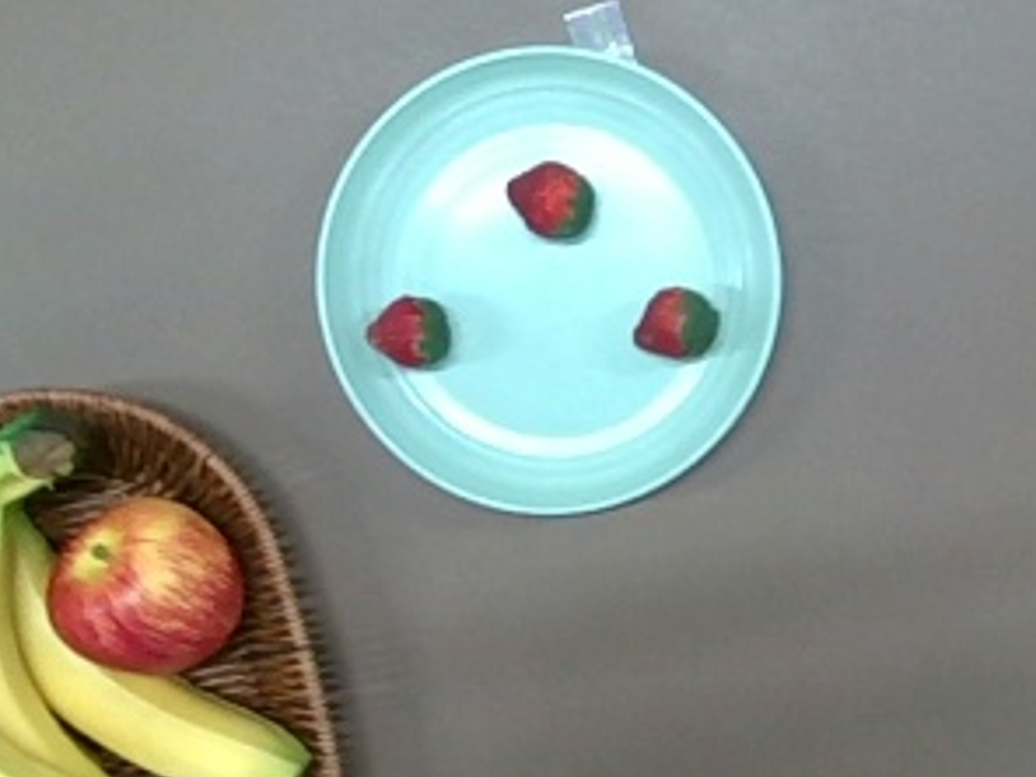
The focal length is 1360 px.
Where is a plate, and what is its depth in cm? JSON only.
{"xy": [544, 414], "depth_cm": 60.2}
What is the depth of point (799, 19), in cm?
58.2
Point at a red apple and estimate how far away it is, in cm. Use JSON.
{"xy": [148, 589], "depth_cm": 55.2}
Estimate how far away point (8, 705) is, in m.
0.557
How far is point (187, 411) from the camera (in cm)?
61.5
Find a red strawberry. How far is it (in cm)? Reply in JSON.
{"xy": [677, 327], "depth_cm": 56.8}
